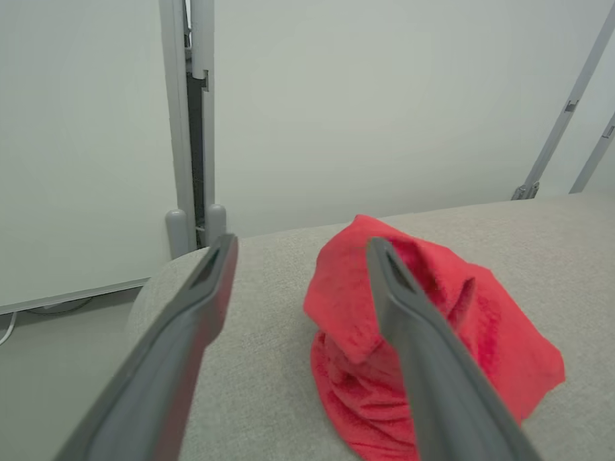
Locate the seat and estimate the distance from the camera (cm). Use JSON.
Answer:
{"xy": [611, 302], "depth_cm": 35.8}

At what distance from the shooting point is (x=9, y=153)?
1.563 feet

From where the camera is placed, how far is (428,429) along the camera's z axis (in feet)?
0.208

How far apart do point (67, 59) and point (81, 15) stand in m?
0.063

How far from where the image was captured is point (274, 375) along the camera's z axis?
0.826ft

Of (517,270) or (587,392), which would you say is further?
(517,270)

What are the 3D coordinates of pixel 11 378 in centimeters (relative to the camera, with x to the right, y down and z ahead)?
(-54.0, 27.1, 56.7)

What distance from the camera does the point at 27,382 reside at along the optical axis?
56.7cm

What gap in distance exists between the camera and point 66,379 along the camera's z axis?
0.585m

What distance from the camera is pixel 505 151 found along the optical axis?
0.992 metres

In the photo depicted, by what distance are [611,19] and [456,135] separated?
0.504 meters

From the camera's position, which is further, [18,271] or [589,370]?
[18,271]

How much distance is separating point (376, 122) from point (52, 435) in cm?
83.9

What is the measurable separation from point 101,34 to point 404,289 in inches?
22.37

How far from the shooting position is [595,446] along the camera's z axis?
22.2cm

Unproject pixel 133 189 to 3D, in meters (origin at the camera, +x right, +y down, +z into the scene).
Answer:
(-0.319, -0.075, 0.592)

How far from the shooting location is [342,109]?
0.679 meters

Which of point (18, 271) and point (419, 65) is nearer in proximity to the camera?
point (18, 271)
